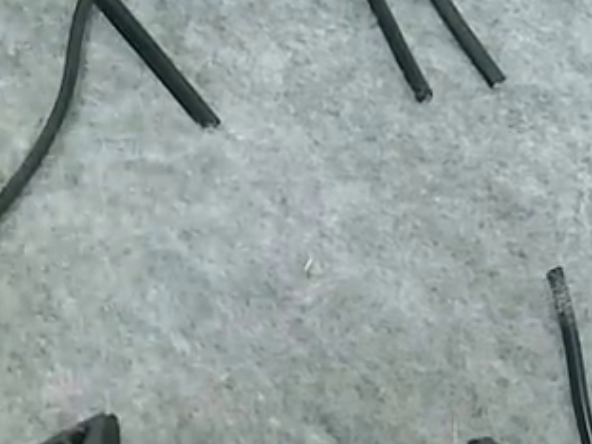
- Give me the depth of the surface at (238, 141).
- 21.0 cm
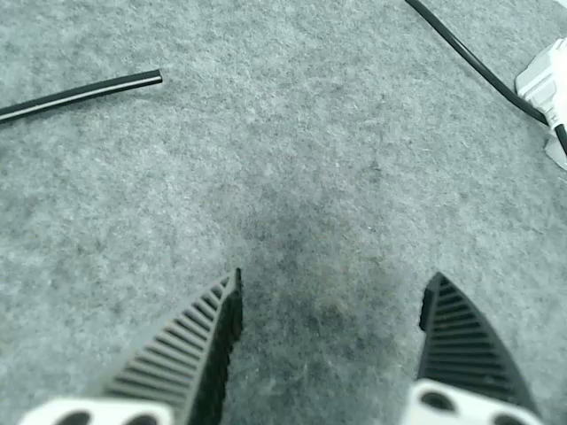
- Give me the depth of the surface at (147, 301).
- 14.0 cm
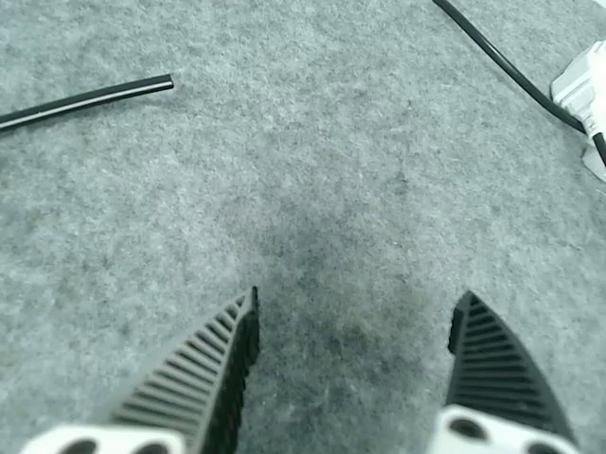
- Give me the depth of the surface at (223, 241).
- 15.8 cm
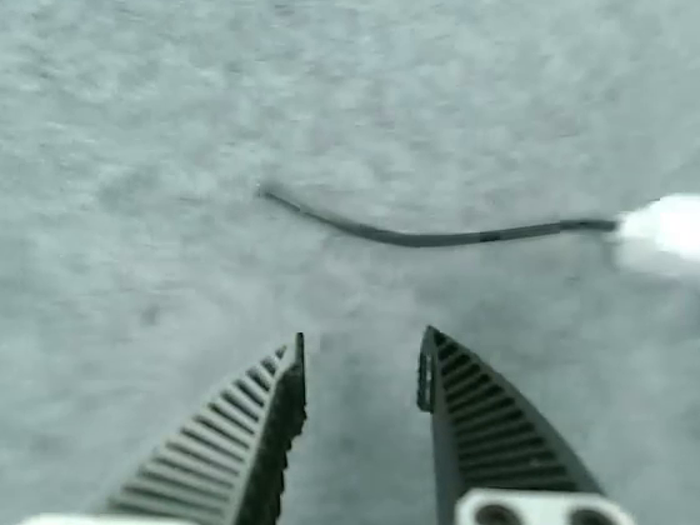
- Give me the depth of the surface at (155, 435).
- 15.7 cm
